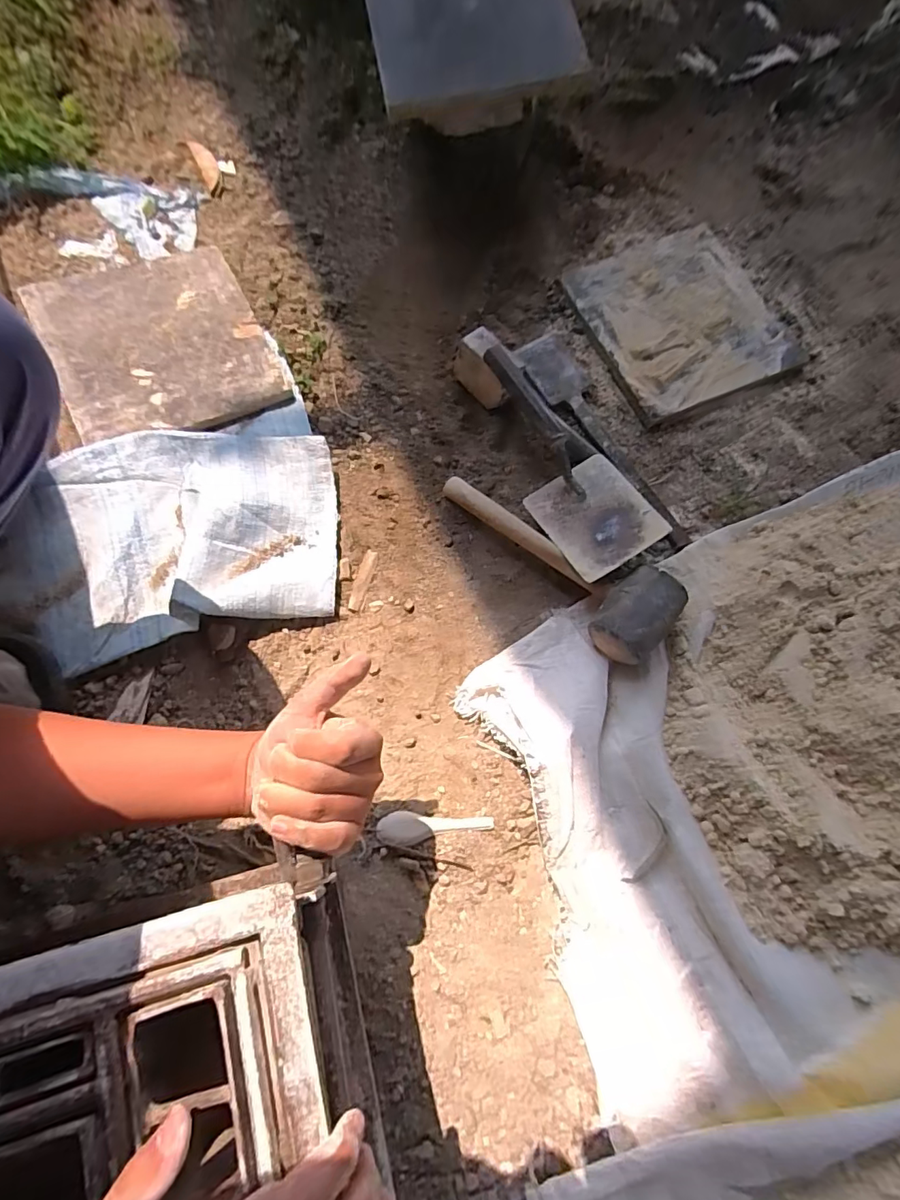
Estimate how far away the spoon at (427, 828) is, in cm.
49.3
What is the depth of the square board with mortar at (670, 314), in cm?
67.7
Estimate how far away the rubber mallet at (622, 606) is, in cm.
54.6
